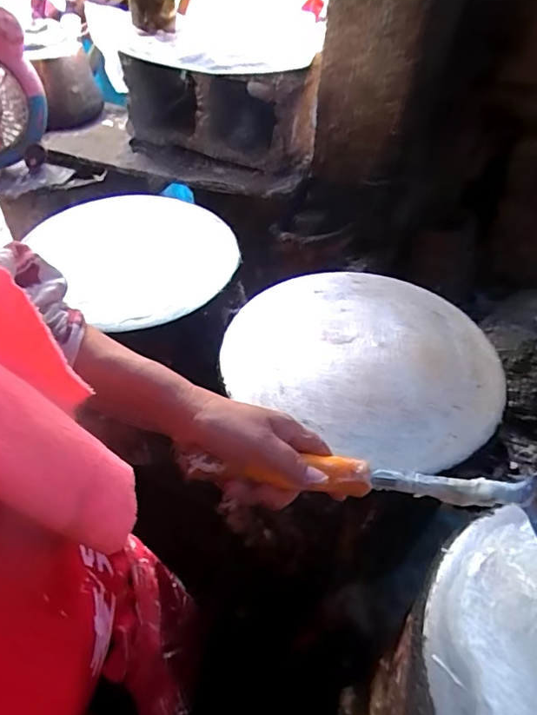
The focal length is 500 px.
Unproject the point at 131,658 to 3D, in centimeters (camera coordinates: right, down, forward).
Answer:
(-11.7, 25.6, 42.2)

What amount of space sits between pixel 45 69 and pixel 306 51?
0.556 m

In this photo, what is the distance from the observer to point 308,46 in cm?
100.2

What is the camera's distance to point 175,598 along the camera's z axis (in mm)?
656

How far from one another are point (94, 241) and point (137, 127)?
298 millimetres

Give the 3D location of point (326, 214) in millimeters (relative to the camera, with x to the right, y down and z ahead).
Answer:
(117, -293, 1024)

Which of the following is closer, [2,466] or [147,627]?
[2,466]

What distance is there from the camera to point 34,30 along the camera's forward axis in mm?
1087

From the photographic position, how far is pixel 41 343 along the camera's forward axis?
0.288 m

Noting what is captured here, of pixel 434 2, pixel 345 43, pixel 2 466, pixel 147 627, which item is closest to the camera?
pixel 2 466

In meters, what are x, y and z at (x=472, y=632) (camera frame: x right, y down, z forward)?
(0.180, 0.244, 0.452)

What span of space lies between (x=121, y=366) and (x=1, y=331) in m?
0.131

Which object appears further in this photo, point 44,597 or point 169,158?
point 169,158

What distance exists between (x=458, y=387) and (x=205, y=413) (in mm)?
412

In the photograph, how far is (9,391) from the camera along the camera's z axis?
229 millimetres

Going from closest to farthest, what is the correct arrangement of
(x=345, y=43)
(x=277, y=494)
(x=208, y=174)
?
(x=277, y=494)
(x=345, y=43)
(x=208, y=174)

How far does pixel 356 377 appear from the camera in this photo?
0.658 m

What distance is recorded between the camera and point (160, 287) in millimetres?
946

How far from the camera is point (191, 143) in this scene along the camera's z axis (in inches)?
41.88

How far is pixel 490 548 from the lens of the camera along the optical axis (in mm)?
508

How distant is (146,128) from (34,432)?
1.008 metres

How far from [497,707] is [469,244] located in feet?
2.967

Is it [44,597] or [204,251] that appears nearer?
[44,597]
